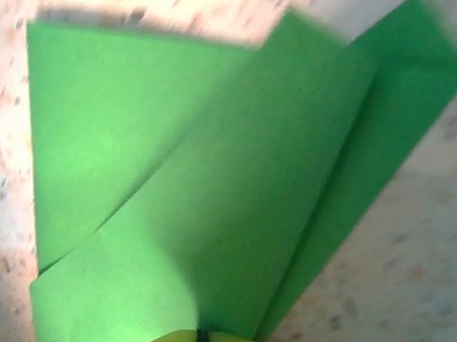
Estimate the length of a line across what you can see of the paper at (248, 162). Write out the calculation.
Real span ≈ 5.3 cm
Endpoints: (241, 49), (259, 336)
Span in pixels = √((259 - 241)² + (336 - 49)²) = 288 px
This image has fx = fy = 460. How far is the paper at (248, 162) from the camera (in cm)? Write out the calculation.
Distance from the camera = focal length · real span / span in pixels = 460 · 5.3 / 288 = 8.5 cm
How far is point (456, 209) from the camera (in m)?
0.063
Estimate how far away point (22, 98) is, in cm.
10.9
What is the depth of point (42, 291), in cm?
12.1
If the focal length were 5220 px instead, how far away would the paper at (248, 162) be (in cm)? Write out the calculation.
Distance from the camera = focal length · real span / span in pixels = 5220 · 5.3 / 288 = 96.1 cm
